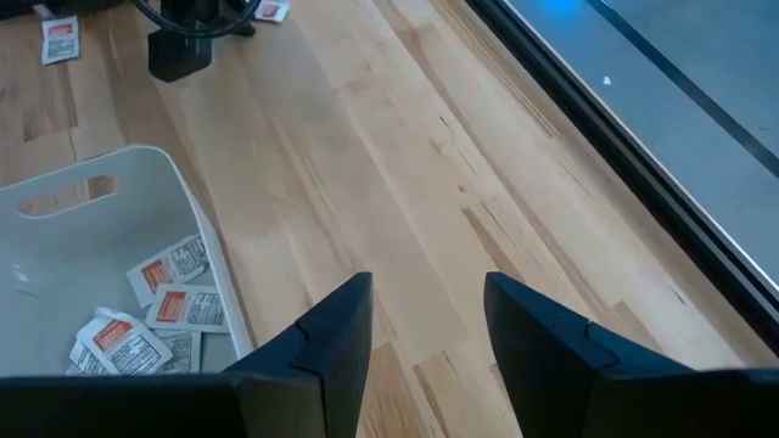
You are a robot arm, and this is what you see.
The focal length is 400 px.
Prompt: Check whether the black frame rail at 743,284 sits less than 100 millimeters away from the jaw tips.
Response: Nope.

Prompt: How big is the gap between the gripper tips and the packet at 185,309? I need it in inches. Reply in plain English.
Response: Measured at the fingertips, my distance to the packet at 185,309 is 9.0 inches.

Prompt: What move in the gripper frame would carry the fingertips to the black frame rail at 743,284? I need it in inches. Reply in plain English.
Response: The TCP reaches the black frame rail at 743,284 after a tool-frame translation of 9.3 inches to the right, 3.4 inches down and 5.8 inches forward.

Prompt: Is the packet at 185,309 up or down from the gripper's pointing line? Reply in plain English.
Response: In the end effector's frame, the vertical direction toward the packet at 185,309 is down.

